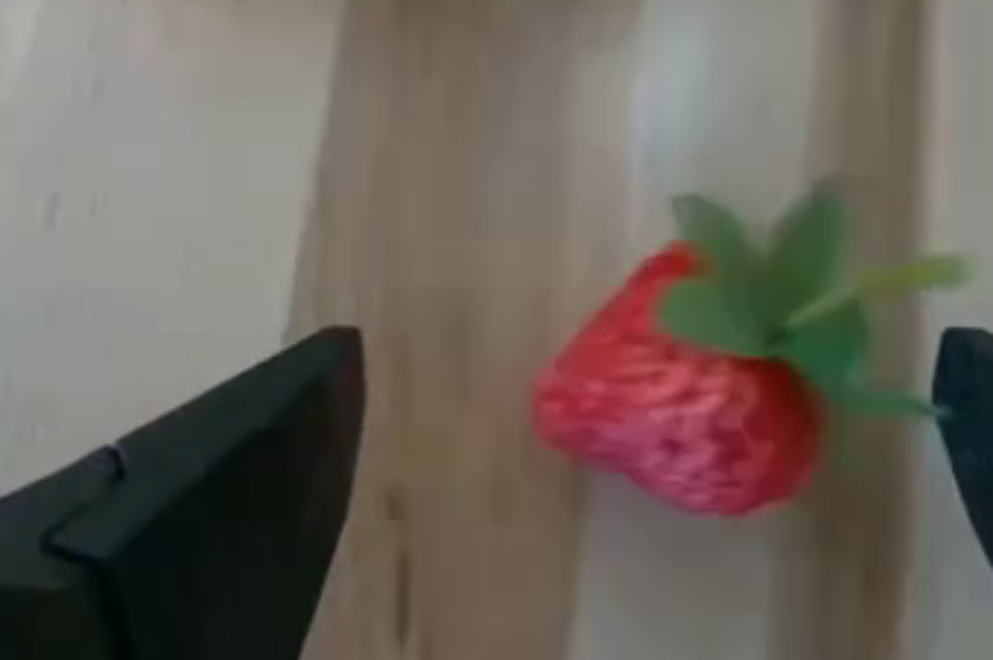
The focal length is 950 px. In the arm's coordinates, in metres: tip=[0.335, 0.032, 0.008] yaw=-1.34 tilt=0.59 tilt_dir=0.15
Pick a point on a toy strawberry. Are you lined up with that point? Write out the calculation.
Toy strawberry: pixel (711, 381)
Spot straight below the gripper: (673, 379)
Offset right in the picture ≈ 0.004 m
Offset up in the picture ≈ 0.000 m
Picture right, in the arm's axes = (cos(yaw), sin(yaw)) = (cos(-1.34), sin(-1.34)) = (0.229, -0.973)
Picture up, in the arm's axes = (-sin(yaw), cos(yaw)) = (0.973, 0.229)
Move = offset right × picture right + offset up × picture up = 0.004 × (0.229, -0.973) + 0.000 × (0.973, 0.229) = (0.001, -0.004) m
New position = tip + move = (0.335, 0.032) + (0.001, -0.004) = (0.336, 0.028) m
Distance to move = √(0.001² + (-0.004)²) = 0.004 m
Lined up (within 0.02 m)? 0.004 < 0.02, so yes
